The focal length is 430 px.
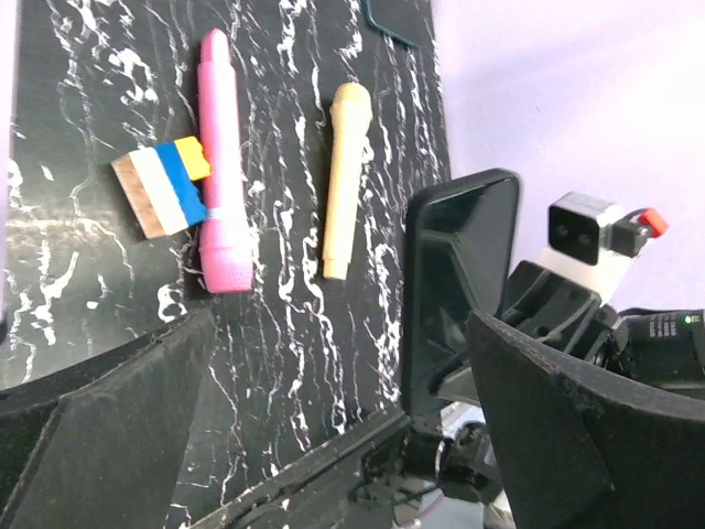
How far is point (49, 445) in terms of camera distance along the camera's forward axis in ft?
0.223

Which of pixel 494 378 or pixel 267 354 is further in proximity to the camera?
pixel 267 354

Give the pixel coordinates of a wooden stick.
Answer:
(344, 177)

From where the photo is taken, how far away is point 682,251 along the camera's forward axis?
603mm

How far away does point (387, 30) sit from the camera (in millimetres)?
643

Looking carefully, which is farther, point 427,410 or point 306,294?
point 306,294

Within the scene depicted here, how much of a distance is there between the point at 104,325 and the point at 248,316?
5.17 inches

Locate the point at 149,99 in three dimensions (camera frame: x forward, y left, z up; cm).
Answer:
(35.1, 16.0, 13.8)

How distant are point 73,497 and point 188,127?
35.6 cm

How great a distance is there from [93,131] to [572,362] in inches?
13.58

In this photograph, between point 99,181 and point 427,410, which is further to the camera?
point 99,181

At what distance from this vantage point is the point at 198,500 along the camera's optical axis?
36.2cm

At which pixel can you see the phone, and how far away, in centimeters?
[457, 276], 22.8 centimeters

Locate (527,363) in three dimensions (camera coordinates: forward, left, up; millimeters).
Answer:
(100, -43, -22)

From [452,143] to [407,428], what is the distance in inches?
19.93

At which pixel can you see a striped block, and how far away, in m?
(163,190), 0.323 m

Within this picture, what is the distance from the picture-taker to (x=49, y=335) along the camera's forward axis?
0.938ft

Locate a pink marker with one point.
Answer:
(220, 164)

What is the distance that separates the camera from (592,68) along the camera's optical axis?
2.159 ft

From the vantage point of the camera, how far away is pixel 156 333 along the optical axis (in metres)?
0.116

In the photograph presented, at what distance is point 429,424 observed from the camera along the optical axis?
663mm
